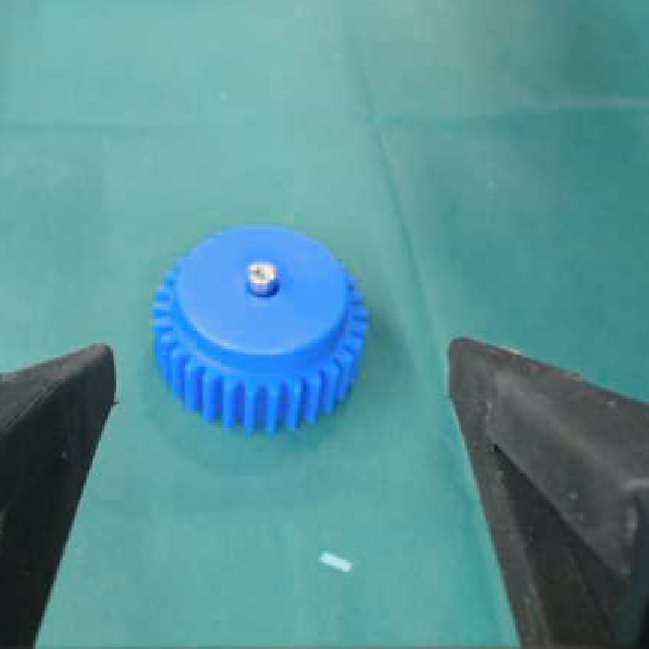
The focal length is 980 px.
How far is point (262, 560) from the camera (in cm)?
37.4
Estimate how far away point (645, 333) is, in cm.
45.9
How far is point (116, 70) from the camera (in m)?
0.560
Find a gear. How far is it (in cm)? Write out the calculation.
Pixel: (261, 326)
Endpoints: (152, 329), (366, 329)
Size in the image = 366 − 152 = 214 px
True size ≈ 9.0 cm
Distance from the camera = focal length × true size / size in the image = 980 × 9.0 / 214 = 41.2 cm
